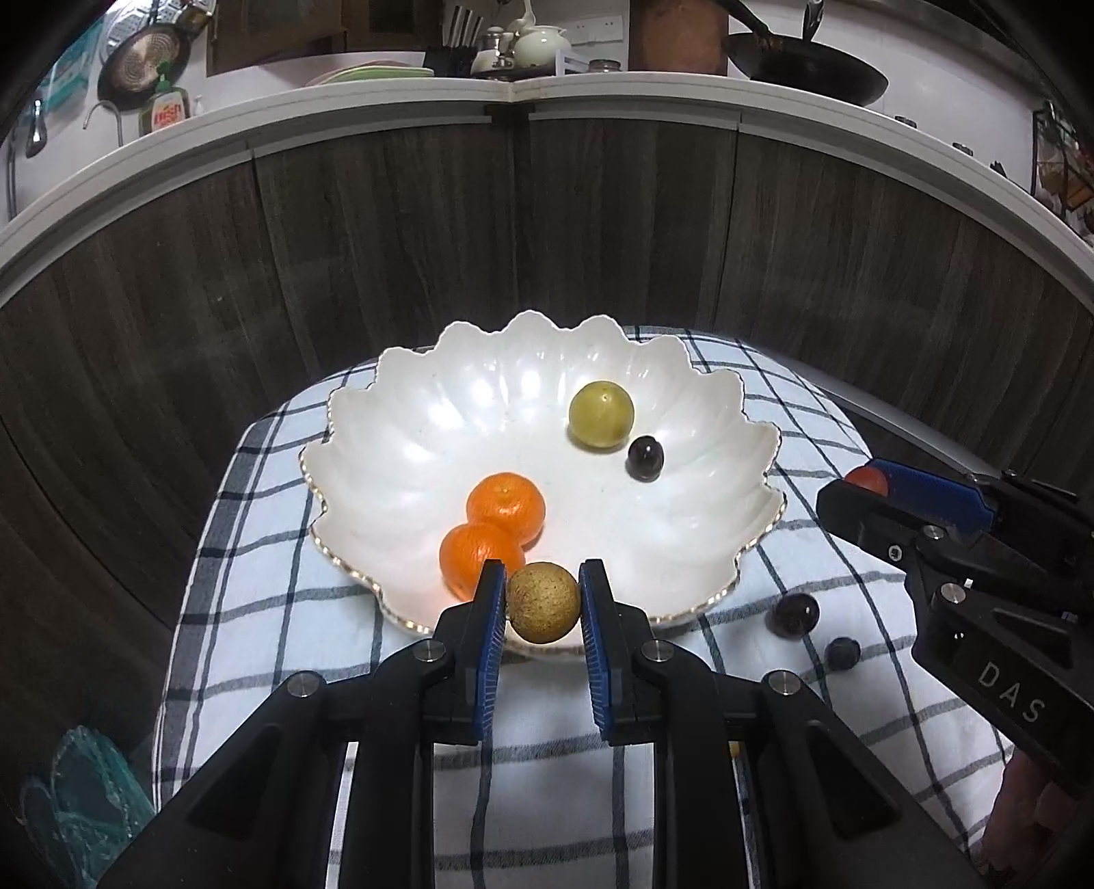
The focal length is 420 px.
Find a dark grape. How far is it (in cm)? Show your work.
Location: (645, 457)
Edges: (640, 482), (650, 435)
Size in pixels = √((650 - 640)² + (482 - 435)²) = 48 px
True size ≈ 3.2 cm
Depth = focal length · true size / size in pixels = 420 · 3.2 / 48 = 28.0 cm
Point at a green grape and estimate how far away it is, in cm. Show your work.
Location: (602, 414)
Edges: (599, 452), (603, 380)
Size in pixels = √((603 - 599)² + (452 - 380)²) = 72 px
True size ≈ 5.0 cm
Depth = focal length · true size / size in pixels = 420 · 5.0 / 72 = 29.2 cm
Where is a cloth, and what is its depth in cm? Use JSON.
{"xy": [274, 589], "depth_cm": 21.8}
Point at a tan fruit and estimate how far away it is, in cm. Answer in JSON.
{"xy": [544, 602], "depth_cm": 10.3}
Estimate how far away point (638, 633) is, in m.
0.085
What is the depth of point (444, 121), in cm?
44.9
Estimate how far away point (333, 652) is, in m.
0.193
